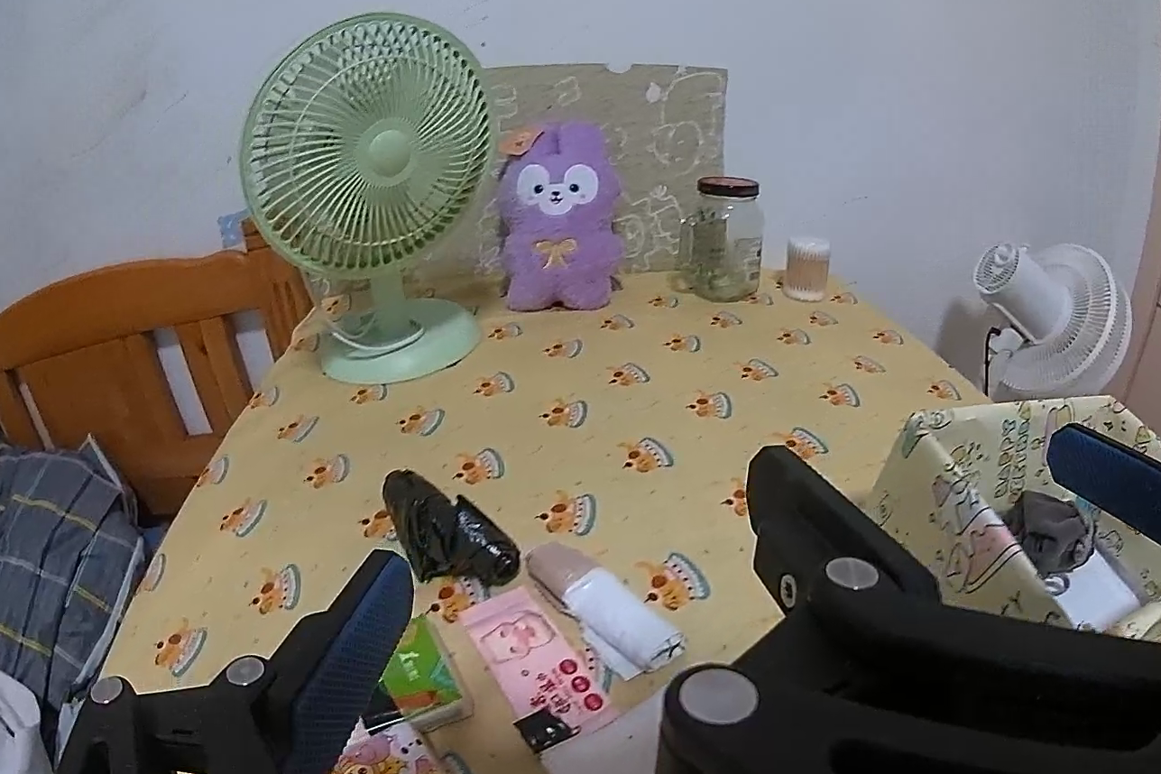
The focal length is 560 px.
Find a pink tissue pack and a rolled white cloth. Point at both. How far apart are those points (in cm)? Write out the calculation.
Pink tissue pack: pixel (534, 662), depth ≈ 23.8 cm
Rolled white cloth: pixel (622, 618), depth ≈ 25.4 cm
Offset in the image plane ≈ 4.5 cm
Depth offset = 25.4 − 23.8 = 1.6 cm
Total distance = √(offset in the image plane² + depth offset²) = √(4.5² + 1.6²) = 4.8 cm
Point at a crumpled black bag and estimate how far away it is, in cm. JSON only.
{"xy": [448, 529], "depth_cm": 26.4}
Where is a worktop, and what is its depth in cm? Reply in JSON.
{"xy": [612, 359], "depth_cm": 51.7}
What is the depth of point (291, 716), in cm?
6.2
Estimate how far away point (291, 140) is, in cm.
31.8
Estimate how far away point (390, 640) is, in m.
0.097
